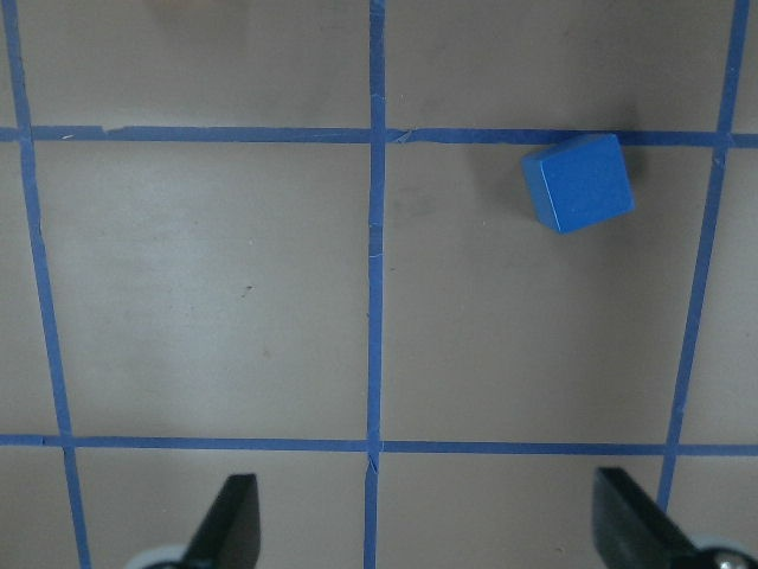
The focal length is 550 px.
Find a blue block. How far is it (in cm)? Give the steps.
Position in the image: (577, 180)
Opposite edges: (532, 198), (624, 167)
Span in pixels = √((624 - 532)² + (198 - 167)²) = 97 px
Real span ≈ 6.0 cm
Depth = focal length · real span / span in pixels = 550 · 6.0 / 97 = 34.0 cm
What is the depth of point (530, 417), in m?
0.43
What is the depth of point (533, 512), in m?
0.45
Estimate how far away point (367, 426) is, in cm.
43.6
